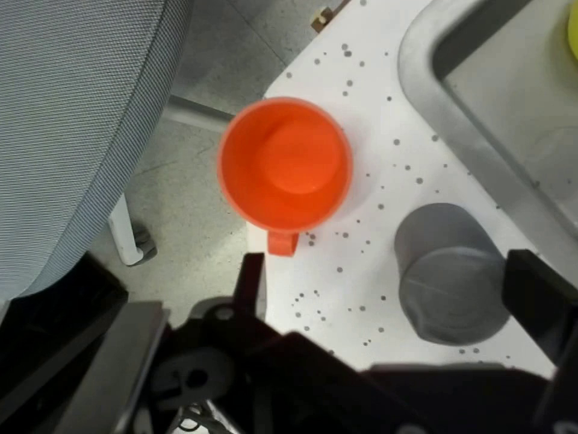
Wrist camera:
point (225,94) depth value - 78.6 cm.
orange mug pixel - (283,163)
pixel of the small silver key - Not in the image.
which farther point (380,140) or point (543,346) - Point (380,140).
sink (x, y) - (473,129)
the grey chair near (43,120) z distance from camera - 36.2 cm.
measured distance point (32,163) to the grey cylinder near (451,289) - 35.2 cm.
